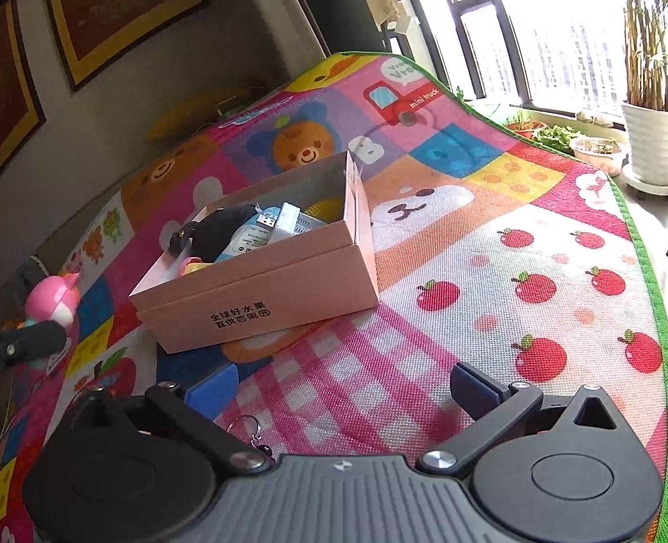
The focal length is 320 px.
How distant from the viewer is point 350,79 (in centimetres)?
46.8

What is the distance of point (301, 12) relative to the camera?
553mm

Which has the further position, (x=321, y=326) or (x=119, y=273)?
(x=119, y=273)

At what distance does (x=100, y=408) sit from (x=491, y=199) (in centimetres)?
34.6

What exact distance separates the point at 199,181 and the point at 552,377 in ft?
1.601

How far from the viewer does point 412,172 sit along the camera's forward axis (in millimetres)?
410

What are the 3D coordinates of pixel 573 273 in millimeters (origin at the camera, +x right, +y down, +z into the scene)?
(164, -1, 181)

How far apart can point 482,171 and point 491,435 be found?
37.8 centimetres

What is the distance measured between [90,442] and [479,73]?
132.83 inches

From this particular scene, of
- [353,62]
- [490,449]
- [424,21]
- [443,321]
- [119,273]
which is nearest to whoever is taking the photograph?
[490,449]

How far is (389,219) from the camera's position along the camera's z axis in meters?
0.329

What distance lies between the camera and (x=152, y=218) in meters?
0.462

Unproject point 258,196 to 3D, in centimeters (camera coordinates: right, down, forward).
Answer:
(-9.2, -9.2, 38.8)

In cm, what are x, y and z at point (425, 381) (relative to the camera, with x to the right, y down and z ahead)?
(4.8, 5.7, 15.9)

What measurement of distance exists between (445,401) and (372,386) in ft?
0.139

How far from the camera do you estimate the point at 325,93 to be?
1.502 feet

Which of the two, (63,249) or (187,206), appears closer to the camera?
(187,206)

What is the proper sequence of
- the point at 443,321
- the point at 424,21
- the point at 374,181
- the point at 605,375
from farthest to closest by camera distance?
1. the point at 424,21
2. the point at 374,181
3. the point at 443,321
4. the point at 605,375

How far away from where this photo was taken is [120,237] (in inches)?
18.48

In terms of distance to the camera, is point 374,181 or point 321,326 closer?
point 321,326

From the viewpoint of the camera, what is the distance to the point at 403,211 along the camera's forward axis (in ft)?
1.098

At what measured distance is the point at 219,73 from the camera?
3.499 feet

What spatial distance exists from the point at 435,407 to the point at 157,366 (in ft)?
0.820
